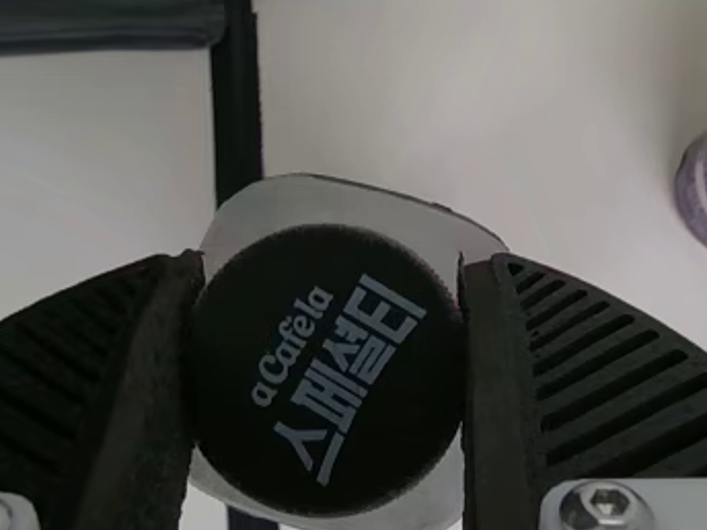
**Question:** What is the distance between the camera and the surface at [360, 389]?
a) 4 inches
b) 2 inches
c) 1 inch
d) 9 inches
**Answer:** a

**Question:** What's the camera's distance to the surface at [364, 157]?
a) 27 inches
b) 12 inches
**Answer:** b

**Question:** Estimate how far from the lens the surface at [537, 463] is.
a) 1 inch
b) 3 inches
c) 6 inches
d) 2 inches
**Answer:** b

**Question:** Depth reading at the surface at [194, 331], in inches? A rough figure will do.
**Answer:** 4 inches

**Question:** Range to the surface at [188, 72]?
a) 32 inches
b) 8 inches
c) 20 inches
d) 13 inches
**Answer:** d

**Question:** The surface at [77, 175] — depth?
a) 23 inches
b) 44 inches
c) 6 inches
d) 12 inches
**Answer:** d

